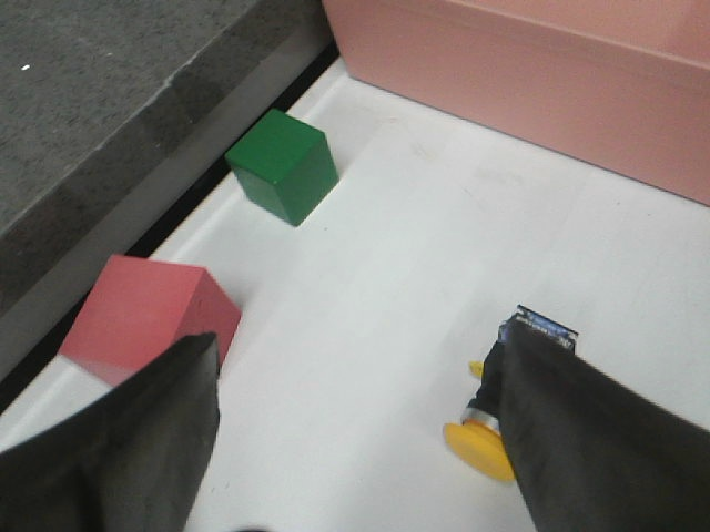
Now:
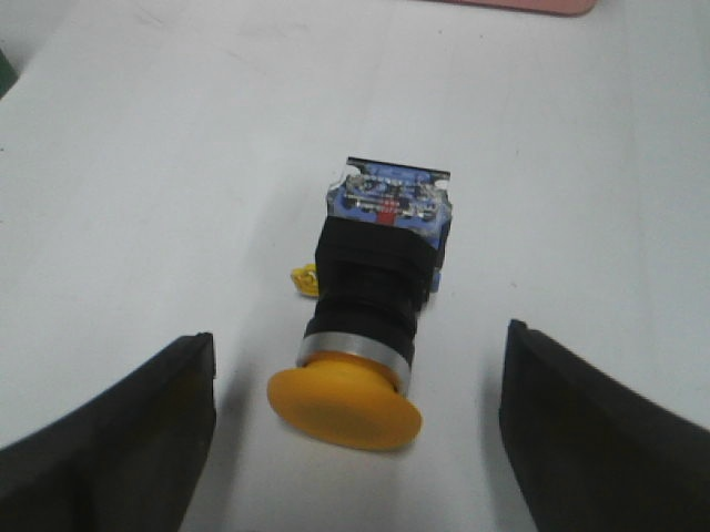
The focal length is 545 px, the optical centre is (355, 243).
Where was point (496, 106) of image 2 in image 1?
[641, 276]
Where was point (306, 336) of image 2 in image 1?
[468, 407]
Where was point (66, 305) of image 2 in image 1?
[346, 339]
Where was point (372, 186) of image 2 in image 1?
[527, 328]
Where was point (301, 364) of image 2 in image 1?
[462, 421]
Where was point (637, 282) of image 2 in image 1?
hidden
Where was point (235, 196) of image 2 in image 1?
[446, 297]
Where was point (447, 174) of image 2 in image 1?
[576, 334]
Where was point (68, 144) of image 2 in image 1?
[359, 238]
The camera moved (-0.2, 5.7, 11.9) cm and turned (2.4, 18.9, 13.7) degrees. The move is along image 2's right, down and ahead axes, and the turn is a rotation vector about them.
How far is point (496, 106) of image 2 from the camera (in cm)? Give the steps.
Same point in image 1: (641, 276)
Lens distortion: small
With the camera's turn undone = (641, 276) rotated by (-2.4, -18.9, -13.7) degrees = (443, 253)
Shift in y = 253 − 106 = 147 px
Pixels from centre = 253 − 243 = 10 px
Depth = (focal length × move down − pixels from centre × move ahead) / shift = (545 × 5.7 − 10 × 11.9) / 147 = (3106.5 − 119) / 147 = 2987.5 / 147 = 20.3 cm
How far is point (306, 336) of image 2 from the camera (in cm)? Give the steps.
Same point in image 1: (468, 407)
Lens distortion: small
With the camera's turn undone = (468, 407) rotated by (-2.4, -18.9, -13.7) degrees = (326, 418)
Shift in y = 418 − 336 = 82 px
Pixels from centre = 418 − 243 = 175 px
Depth = (focal length × move down − pixels from centre × move ahead) / shift = (545 × 5.7 − 175 × 11.9) / 82 = (3106.5 − 2082.5) / 82 = 1024 / 82 = 12.5 cm
